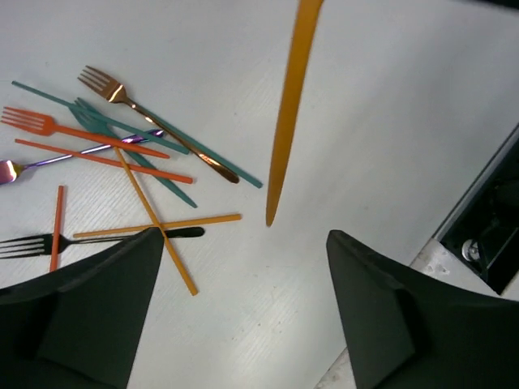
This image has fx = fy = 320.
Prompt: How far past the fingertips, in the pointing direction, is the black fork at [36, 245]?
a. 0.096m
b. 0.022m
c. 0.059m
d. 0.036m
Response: a

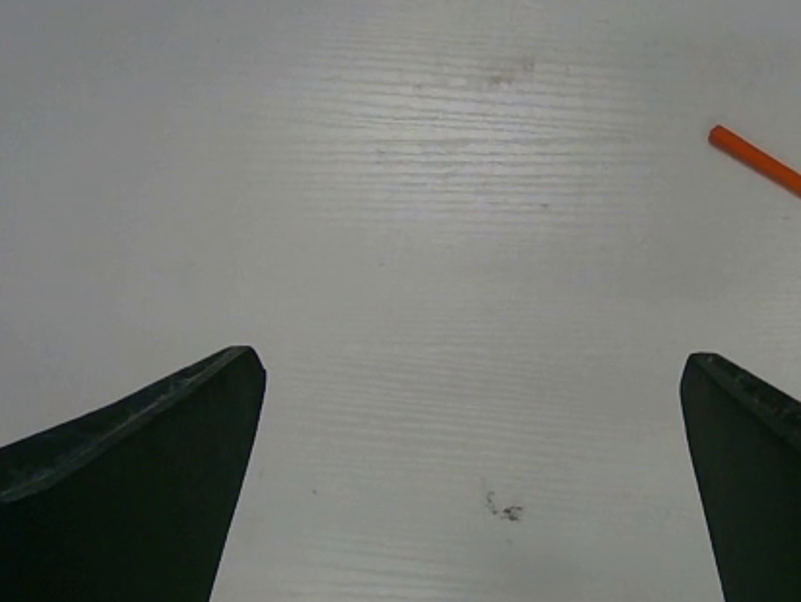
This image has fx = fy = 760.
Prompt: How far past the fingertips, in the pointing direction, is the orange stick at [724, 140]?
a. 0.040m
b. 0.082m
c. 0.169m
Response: c

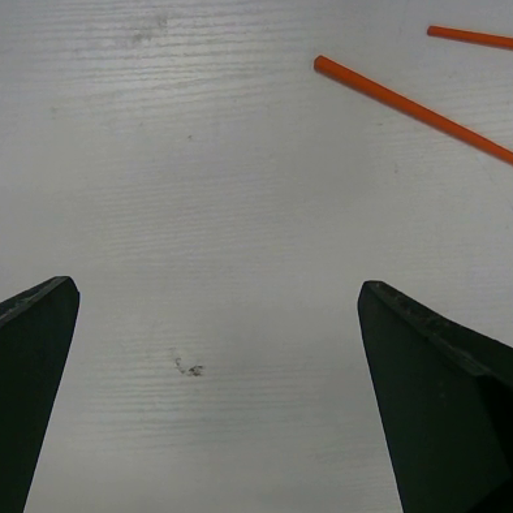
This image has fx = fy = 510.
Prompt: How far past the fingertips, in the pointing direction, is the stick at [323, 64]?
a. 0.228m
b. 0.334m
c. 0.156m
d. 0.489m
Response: c

